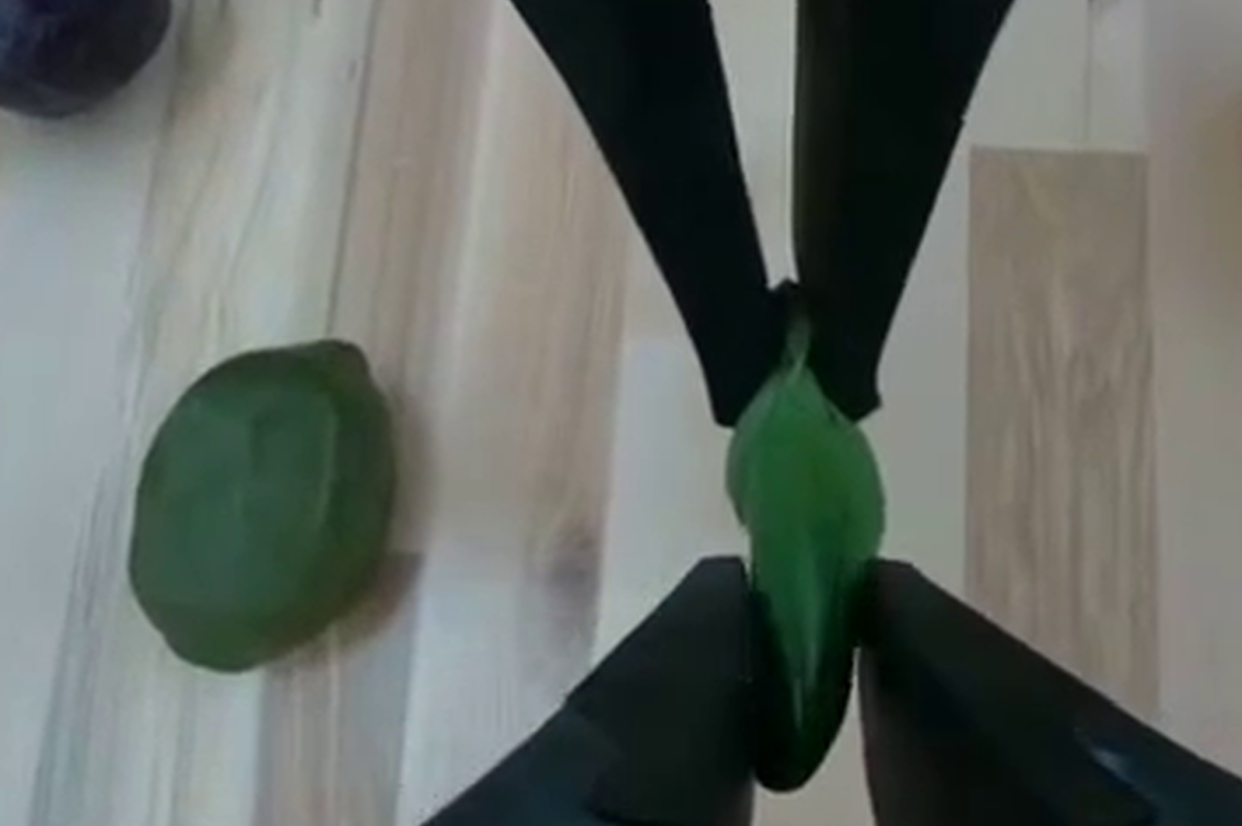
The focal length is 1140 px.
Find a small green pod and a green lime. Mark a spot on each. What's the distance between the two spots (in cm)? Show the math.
Small green pod: pixel (802, 491), depth ~ 10.0 cm
Green lime: pixel (257, 495), depth ~ 24.2 cm
Gap across the image ~ 10.4 cm
Depth gap = 24.2 - 10.0 = 14.2 cm
Total distance = sqrt(gap across the image**2 + depth gap**2) = sqrt(10.4**2 + 14.2**2) = 17.6 cm
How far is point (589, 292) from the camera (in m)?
0.29
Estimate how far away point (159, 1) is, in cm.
28.8
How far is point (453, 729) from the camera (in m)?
0.27
